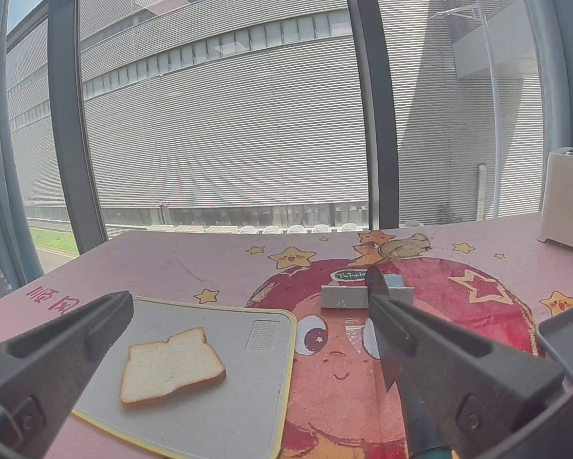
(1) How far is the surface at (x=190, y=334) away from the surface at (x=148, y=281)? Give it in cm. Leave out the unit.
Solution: 14.8
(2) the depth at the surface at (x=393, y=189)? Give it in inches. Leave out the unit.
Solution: 23.4
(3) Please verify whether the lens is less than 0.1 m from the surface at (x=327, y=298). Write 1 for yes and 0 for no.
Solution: 0
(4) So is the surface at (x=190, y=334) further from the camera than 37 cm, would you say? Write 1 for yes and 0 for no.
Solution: 0
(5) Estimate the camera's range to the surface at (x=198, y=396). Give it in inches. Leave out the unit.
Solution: 7.5
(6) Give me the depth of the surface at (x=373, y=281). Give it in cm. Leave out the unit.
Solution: 27.5
